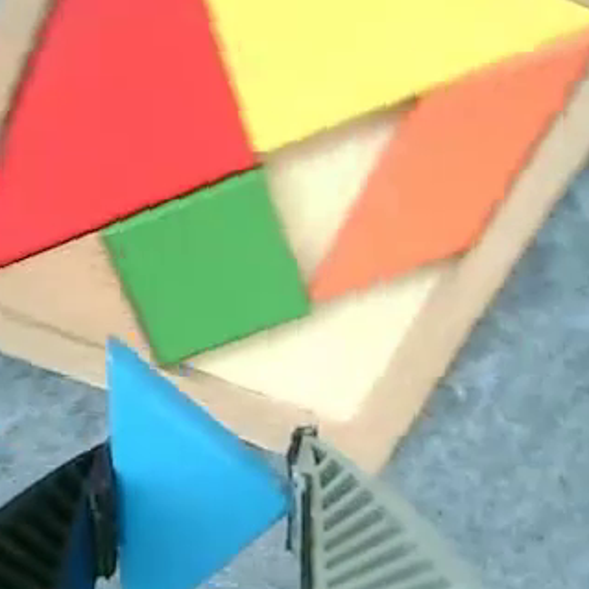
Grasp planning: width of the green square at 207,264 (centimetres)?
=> 3.6
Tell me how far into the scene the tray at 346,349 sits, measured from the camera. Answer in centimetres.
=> 19.7
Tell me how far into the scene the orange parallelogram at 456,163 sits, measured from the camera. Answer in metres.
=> 0.170
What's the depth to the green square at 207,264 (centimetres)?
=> 18.0
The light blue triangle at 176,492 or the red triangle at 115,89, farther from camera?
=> red triangle
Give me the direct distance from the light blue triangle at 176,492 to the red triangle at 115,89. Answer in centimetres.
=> 8.4
